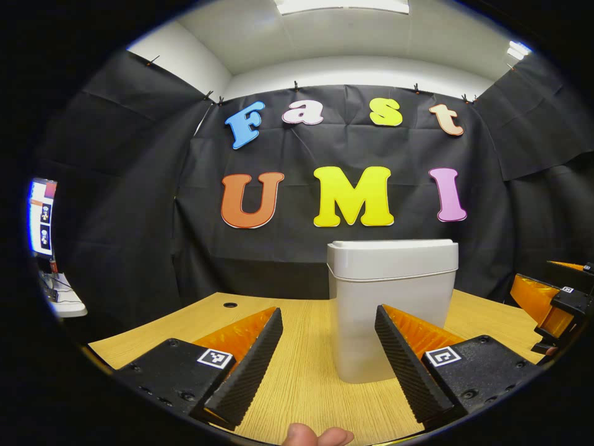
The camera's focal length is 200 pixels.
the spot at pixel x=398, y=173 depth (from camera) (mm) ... 785
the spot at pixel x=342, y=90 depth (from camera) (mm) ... 903
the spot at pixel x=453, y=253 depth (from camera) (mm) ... 196
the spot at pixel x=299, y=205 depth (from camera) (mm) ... 834
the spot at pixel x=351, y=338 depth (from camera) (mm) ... 206
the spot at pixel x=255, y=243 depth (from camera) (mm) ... 820
